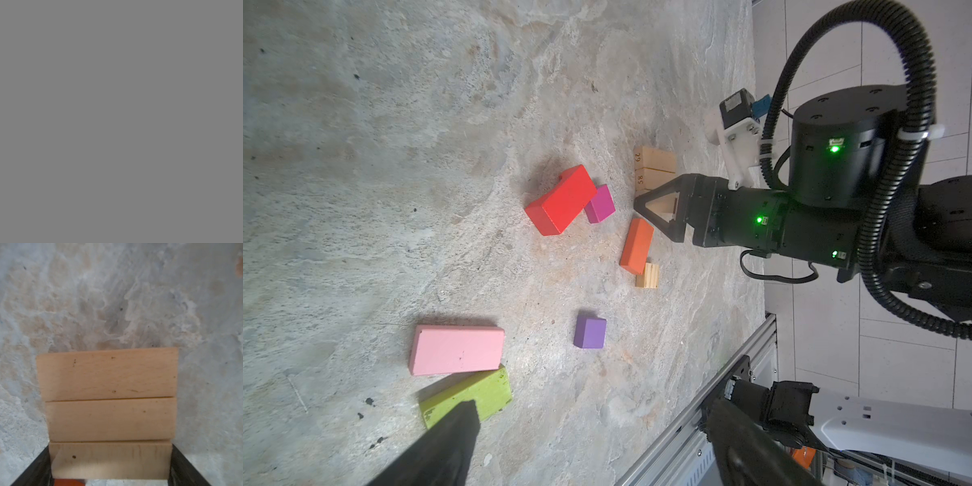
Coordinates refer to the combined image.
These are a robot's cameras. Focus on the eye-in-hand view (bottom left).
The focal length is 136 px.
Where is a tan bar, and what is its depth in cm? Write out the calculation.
Position in the image: (111, 462)
Opposite edges: (51, 459), (170, 459)
Apparent size = 170 - 51 = 119 px
Physical size ≈ 7.1 cm
Distance from the camera = focal length × physical size / apparent size = 136 × 7.1 / 119 = 8.1 cm
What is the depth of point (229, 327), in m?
0.08
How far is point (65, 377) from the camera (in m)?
0.07
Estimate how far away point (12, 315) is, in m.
0.08
